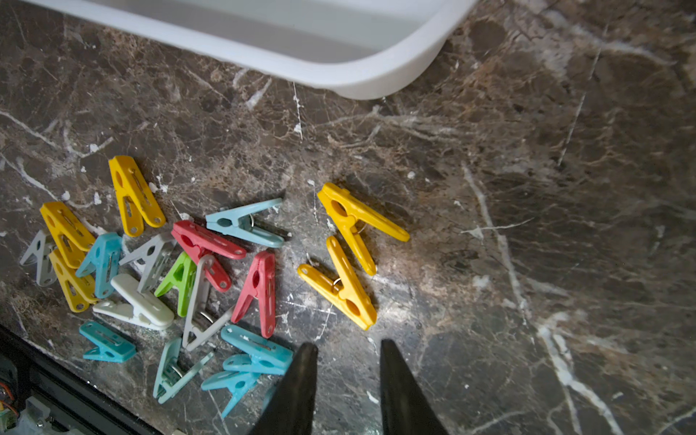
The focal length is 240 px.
Scanning the photo from the right edge inward, does the orange-yellow clothespin at (346, 210) show up earlier than the half-hidden pale teal plastic clothespin at (100, 261)?
yes
In standard image pixel coordinates, would the check x(the orange-yellow clothespin at (346, 210)) < x(the yellow clothespin at (139, 207)) pass?
no
From the camera's view, to sweep the half-hidden pale teal plastic clothespin at (100, 261) away from the gripper, do you sweep to the right?
no
